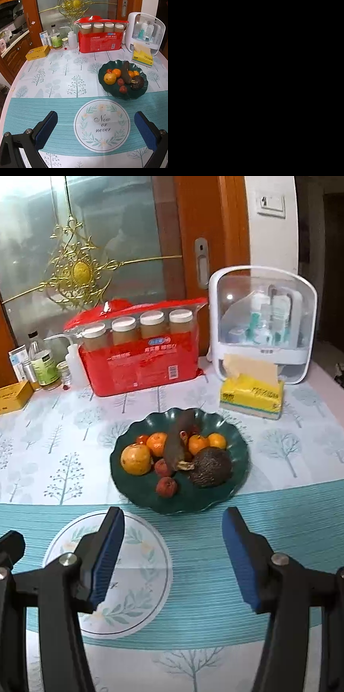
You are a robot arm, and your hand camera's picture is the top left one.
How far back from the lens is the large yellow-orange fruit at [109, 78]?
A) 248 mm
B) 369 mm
B) 369 mm
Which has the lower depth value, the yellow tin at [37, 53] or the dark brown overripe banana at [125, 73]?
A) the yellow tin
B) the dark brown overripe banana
B) the dark brown overripe banana
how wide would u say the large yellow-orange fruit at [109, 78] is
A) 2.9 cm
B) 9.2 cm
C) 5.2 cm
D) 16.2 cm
C) 5.2 cm
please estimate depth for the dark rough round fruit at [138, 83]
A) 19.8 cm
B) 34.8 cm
B) 34.8 cm
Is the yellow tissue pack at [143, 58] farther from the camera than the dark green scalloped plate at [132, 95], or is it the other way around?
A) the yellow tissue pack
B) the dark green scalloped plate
A) the yellow tissue pack
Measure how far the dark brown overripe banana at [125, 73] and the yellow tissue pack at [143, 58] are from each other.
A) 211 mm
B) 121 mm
A) 211 mm
